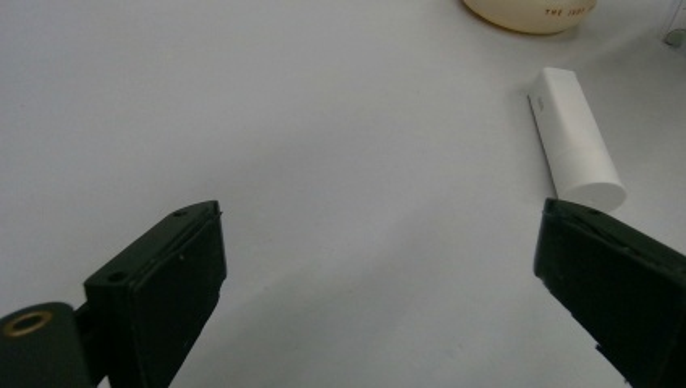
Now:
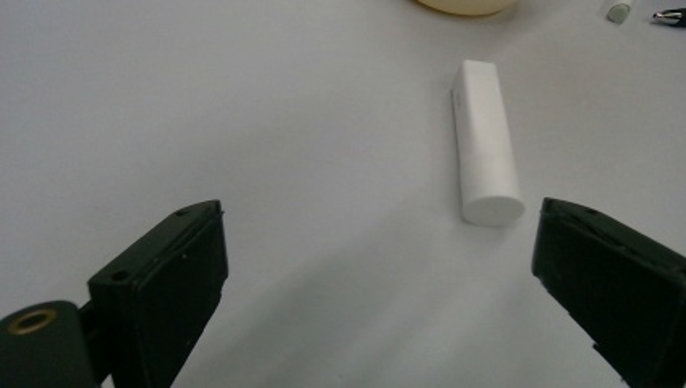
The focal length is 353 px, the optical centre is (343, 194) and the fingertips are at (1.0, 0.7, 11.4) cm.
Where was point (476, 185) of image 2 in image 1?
[575, 174]
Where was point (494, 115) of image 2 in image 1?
[582, 114]
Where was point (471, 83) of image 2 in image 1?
[554, 86]
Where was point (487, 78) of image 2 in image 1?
[569, 82]
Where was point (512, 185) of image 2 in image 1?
[611, 172]
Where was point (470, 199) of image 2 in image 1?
[570, 187]
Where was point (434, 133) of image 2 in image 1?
[516, 133]
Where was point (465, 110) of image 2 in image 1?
[550, 110]
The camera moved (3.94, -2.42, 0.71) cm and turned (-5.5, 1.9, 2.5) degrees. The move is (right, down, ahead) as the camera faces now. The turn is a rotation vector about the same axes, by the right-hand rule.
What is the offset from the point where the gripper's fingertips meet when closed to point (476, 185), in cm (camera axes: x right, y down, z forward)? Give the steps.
In image 1: (575, 174)
Lens distortion: small
Without the rotation = (575, 174) rotated by (5.5, -1.9, -2.5) degrees = (559, 131)
Parallax in x = 559 - 476 = 83 px
Pixels from centre = 559 - 343 = 216 px
Depth = (focal length * move right - pixels from centre * move ahead) / parallax = (353 * 3.94 - 216 * 0.71) / 83 = (1390.82 - 153.36) / 83 = 1237.46 / 83 = 14.9 cm
Right of the camera = (x - centre x) * depth / focal length = (476 - 343) * 14.9 / 353 = 5.6 cm
Down from the camera = (y - centre y) * depth / focal length = (185 - 194) * 14.9 / 353 = -0.4 cm
From the fingertips = (right, down, depth) - fingertips = (5.6, -0.4, 14.9) - (1.0, 0.7, 11.4) = (4.6, -1.1, 3.5) cm
Is that point where the fingertips would close? no
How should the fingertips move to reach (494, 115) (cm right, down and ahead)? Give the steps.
In image 1: (582, 114)
Lens distortion: small
Without the rotation = (582, 114) rotated by (5.5, -1.9, -2.5) degrees = (567, 69)
Parallax in x = 567 - 494 = 73 px
Pixels from centre = 567 - 343 = 224 px
Depth = (focal length * move right - pixels from centre * move ahead) / parallax = (353 * 3.94 - 224 * 0.71) / 73 = (1390.82 - 159.04) / 73 = 1231.78 / 73 = 16.9 cm
Right of the camera = (x - centre x) * depth / focal length = (494 - 343) * 16.9 / 353 = 7.2 cm
Down from the camera = (y - centre y) * depth / focal length = (115 - 194) * 16.9 / 353 = -3.8 cm
From the fingertips = (right, down, depth) - fingertips = (7.2, -3.8, 16.9) - (1.0, 0.7, 11.4) = (6.2, -4.5, 5.5) cm
Is that point where the fingertips would close? no
